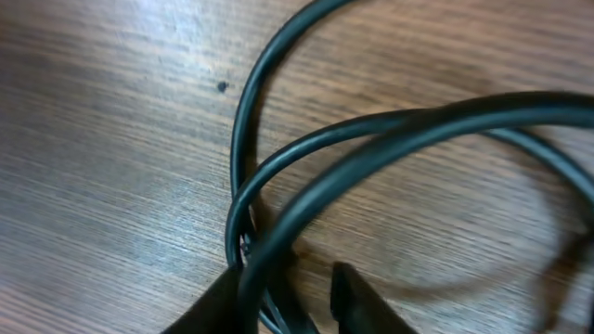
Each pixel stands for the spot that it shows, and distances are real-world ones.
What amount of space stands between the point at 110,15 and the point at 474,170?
0.448 feet

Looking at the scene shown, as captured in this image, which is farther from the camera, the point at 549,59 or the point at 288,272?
the point at 288,272

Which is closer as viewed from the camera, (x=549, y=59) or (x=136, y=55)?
(x=549, y=59)

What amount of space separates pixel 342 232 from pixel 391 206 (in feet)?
0.066

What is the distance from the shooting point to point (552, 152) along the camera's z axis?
0.089 metres

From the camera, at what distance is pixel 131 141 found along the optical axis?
0.391ft

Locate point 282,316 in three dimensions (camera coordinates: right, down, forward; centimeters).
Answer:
(-0.4, 5.9, 11.7)

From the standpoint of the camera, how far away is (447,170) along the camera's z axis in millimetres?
99

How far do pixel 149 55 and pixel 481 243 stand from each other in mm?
135

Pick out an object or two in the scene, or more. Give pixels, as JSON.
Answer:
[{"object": "cables", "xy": [329, 189]}]

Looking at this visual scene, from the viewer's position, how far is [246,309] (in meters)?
0.071

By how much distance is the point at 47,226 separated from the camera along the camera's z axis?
5.53 inches

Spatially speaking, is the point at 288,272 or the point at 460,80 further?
the point at 288,272

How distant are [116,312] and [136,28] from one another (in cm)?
13.2

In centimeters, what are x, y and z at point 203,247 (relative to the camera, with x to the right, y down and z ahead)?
(-3.8, 3.4, 12.6)

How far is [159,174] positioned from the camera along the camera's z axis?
0.121 m

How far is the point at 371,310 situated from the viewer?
0.063 m

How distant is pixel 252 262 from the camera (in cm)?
6.5
